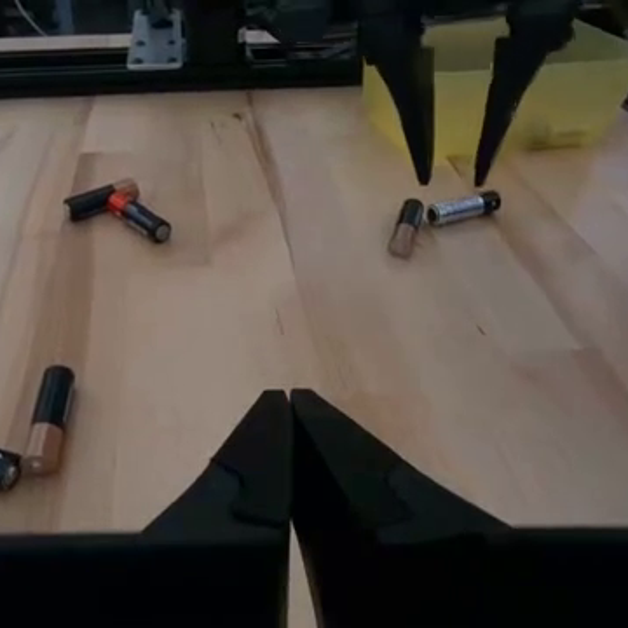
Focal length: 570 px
[INFO] fingertip-to-copper-banded battery seen at [54, 393] lateral offset: 4 inches left.
[INFO] forward gap from the fingertips along the gripper's pointing direction to the copper-banded battery seen at [54, 393]: 5 inches.
